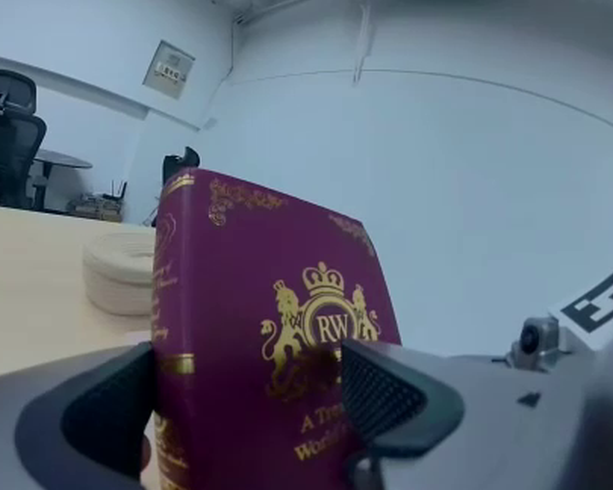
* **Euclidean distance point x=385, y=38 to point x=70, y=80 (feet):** 9.1
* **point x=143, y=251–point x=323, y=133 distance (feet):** 5.2
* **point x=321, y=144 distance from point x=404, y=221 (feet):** 2.6
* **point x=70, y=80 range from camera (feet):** 3.5
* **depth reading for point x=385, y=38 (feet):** 4.5
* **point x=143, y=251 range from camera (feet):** 1.1
